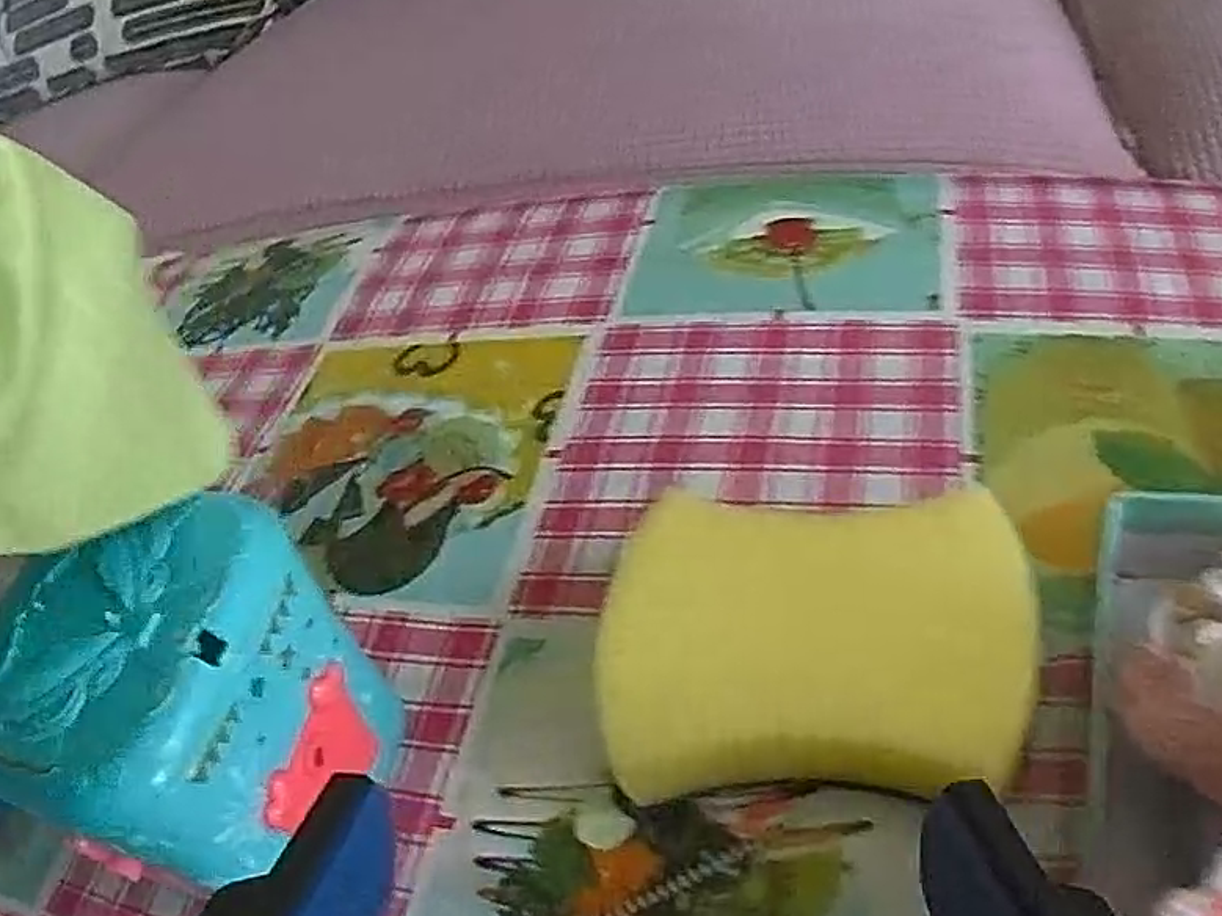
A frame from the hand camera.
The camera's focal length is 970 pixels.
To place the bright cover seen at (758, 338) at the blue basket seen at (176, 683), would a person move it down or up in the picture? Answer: down
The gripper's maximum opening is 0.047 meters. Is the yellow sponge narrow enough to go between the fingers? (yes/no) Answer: No.
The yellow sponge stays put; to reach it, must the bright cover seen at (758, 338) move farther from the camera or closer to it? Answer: closer
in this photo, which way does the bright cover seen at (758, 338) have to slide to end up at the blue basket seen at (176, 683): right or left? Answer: left
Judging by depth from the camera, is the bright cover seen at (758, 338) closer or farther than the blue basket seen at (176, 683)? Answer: farther
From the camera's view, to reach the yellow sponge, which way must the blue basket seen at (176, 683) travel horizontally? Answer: right
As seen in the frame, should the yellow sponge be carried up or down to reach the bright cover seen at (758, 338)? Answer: up
